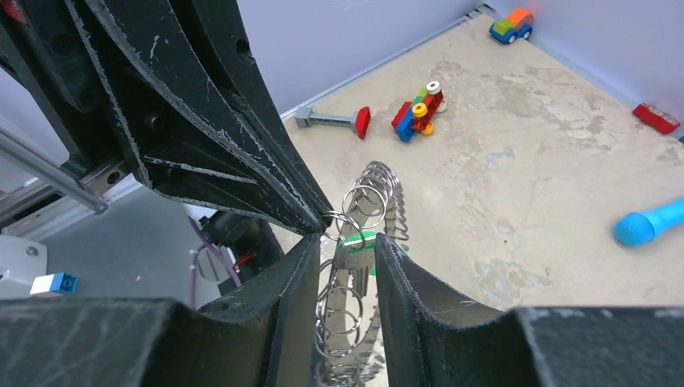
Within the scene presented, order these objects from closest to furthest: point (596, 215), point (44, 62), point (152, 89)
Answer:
point (44, 62), point (152, 89), point (596, 215)

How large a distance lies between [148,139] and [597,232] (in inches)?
25.45

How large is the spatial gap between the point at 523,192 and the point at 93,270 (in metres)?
0.82

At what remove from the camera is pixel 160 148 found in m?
0.14

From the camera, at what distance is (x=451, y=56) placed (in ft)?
2.65

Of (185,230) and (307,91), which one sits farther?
(307,91)

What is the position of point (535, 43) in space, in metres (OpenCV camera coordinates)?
(0.427, -0.354, 0.790)

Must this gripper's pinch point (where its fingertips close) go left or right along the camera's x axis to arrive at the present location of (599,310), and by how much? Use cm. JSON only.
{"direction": "right", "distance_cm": 2.6}

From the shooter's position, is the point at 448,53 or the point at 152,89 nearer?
the point at 152,89

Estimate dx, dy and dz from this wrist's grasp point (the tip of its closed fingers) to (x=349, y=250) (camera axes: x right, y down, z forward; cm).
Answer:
(0.2, -0.3, 0.6)

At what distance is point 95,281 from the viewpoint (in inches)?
25.96

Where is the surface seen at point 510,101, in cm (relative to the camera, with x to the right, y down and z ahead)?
(33.3, -20.0, 71.7)

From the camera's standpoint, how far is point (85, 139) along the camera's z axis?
5.24 inches

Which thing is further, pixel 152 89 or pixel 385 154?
pixel 385 154

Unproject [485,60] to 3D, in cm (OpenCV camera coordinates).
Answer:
(30.8, -31.1, 78.4)

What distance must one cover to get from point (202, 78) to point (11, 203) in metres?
1.05

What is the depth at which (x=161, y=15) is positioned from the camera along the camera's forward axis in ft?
0.34

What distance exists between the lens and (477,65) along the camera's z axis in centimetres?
78.0

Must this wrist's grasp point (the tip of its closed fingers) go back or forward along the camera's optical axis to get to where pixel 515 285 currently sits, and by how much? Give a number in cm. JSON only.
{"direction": "forward", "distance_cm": 39.5}

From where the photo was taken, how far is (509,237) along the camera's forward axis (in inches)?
22.87

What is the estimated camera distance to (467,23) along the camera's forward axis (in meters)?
0.85

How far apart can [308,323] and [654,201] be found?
2.279 feet

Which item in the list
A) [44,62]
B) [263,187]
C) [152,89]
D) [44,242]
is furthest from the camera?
[44,242]

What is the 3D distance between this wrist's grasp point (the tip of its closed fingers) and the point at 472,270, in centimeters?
47.2

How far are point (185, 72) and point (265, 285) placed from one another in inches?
2.88

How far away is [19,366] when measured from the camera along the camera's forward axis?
30 millimetres

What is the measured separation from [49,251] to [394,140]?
74.4 centimetres
